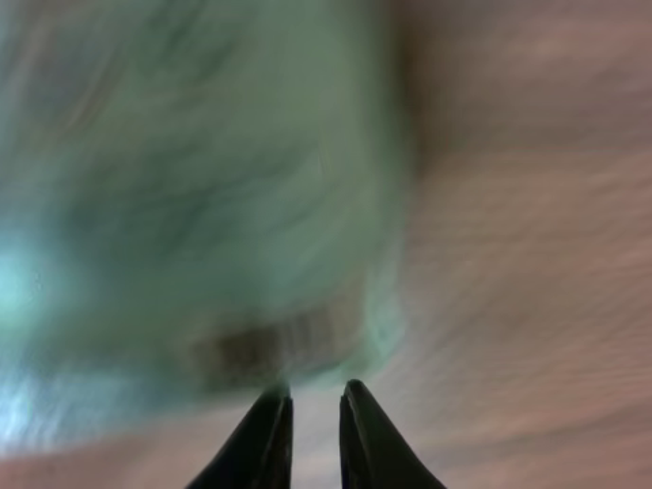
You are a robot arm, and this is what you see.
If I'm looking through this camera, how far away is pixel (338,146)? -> 0.083 meters
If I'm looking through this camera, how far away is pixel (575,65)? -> 0.081 meters
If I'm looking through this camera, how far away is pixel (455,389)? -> 0.116 meters
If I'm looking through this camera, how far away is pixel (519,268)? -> 0.100 meters
